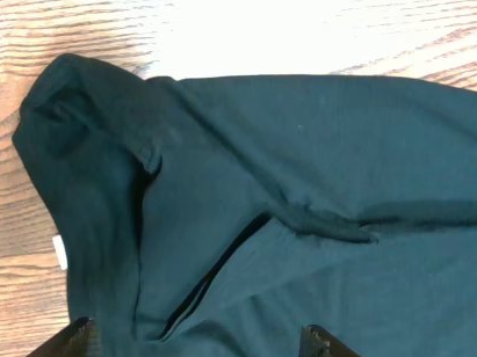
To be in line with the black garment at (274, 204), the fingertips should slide 5.5 centimeters to the right.
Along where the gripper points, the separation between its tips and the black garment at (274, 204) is 18.8 centimeters.
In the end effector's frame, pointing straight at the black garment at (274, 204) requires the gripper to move down.
